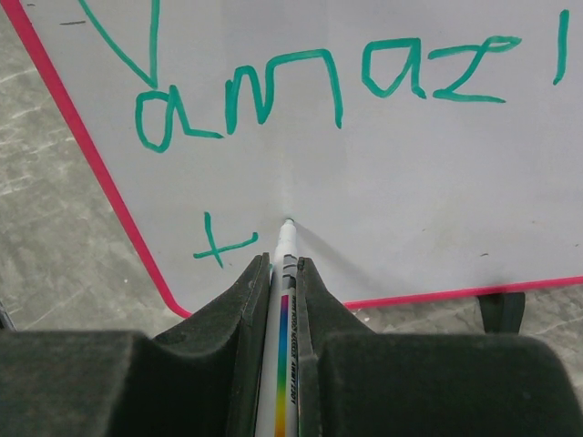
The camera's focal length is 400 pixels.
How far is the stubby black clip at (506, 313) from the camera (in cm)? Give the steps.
True span ≈ 2.6 cm
Edge pixels: (481, 313), (523, 313)
Apparent span = 523 - 481 = 42 px
Distance from the camera = focal length * true span / apparent span = 400 * 2.6 / 42 = 24.8 cm
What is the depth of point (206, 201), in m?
0.189
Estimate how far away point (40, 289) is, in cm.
28.9
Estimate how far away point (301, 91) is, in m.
0.155
